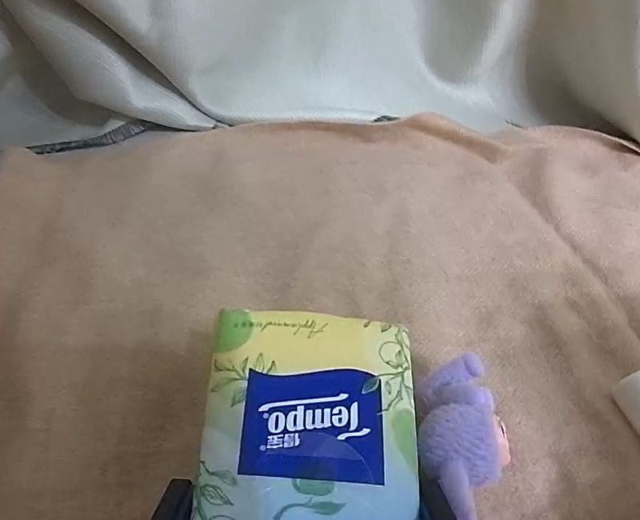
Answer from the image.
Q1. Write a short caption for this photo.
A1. Tempo pack and purple toy on tan cloth

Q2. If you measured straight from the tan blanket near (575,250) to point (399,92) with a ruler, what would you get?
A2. Close to 154 millimetres.

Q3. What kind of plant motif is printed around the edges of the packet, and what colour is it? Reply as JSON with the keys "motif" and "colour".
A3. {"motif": "leaves", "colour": "green"}

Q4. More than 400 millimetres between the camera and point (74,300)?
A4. No

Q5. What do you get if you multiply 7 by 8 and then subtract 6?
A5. You get 50, because 7 times 8 is 56 and 56 minus 6 is 50.

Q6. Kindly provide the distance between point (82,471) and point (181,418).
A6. Close to 35 millimetres.

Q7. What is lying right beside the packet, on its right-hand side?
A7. A fuzzy purple toy

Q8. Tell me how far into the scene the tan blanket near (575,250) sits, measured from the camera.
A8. 218 millimetres from the camera.

